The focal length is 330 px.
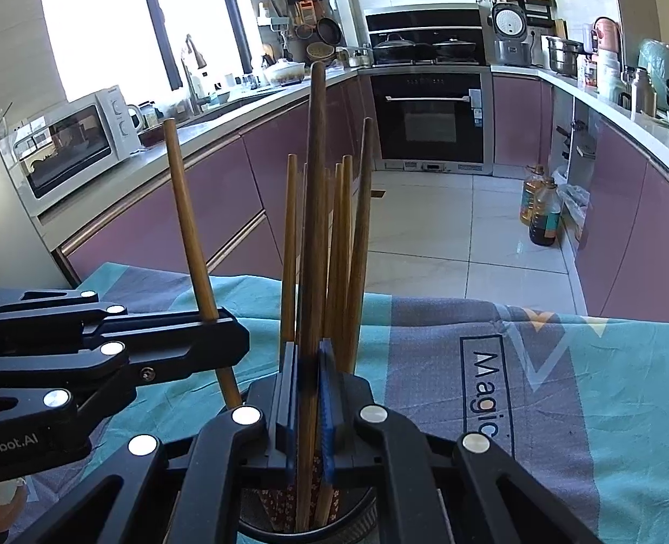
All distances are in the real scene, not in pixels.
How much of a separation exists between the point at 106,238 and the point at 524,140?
7.784 ft

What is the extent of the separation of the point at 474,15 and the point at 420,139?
114.2 centimetres

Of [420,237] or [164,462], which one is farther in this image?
[420,237]

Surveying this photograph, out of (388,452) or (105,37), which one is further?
(105,37)

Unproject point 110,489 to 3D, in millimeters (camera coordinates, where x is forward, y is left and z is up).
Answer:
(46, 45, -46)

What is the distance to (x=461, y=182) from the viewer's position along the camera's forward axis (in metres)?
2.132

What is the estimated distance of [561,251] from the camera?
1412 millimetres

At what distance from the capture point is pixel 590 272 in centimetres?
101.0

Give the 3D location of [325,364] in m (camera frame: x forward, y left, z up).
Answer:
(0.100, 0.002, -0.028)

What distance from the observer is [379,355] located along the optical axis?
0.899 ft

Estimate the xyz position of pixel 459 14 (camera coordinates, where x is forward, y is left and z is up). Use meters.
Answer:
(1.799, -0.988, 1.903)

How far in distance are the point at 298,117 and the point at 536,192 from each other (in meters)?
1.251

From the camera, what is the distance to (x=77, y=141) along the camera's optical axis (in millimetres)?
664

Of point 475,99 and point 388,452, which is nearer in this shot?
point 388,452

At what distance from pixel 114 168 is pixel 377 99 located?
1.846m

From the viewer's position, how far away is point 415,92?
198.6 centimetres

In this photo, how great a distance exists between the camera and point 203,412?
0.252 m

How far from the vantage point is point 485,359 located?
25.1 centimetres

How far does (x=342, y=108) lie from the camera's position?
6.247 feet

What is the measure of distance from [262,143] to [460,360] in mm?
1147

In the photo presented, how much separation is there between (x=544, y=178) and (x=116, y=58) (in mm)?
2213

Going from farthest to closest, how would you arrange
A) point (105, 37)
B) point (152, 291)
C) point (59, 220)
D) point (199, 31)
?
point (199, 31) → point (105, 37) → point (59, 220) → point (152, 291)

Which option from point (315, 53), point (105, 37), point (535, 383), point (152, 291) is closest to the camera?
point (535, 383)
